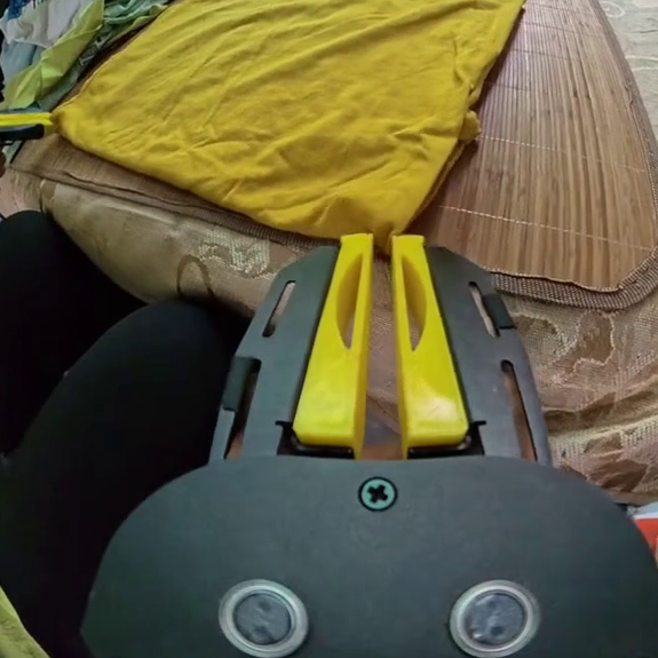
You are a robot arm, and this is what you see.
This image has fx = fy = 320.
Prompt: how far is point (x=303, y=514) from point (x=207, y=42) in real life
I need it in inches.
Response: 15.5 in

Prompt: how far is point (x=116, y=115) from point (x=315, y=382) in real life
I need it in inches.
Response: 13.8 in

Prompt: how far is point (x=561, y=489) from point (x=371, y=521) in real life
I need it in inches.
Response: 1.3 in

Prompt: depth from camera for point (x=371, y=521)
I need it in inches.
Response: 1.9 in

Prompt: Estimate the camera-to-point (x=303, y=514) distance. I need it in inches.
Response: 2.0 in

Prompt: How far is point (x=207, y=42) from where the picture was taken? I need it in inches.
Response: 9.4 in

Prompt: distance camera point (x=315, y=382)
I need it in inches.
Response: 3.0 in

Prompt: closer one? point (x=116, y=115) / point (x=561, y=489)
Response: point (x=561, y=489)

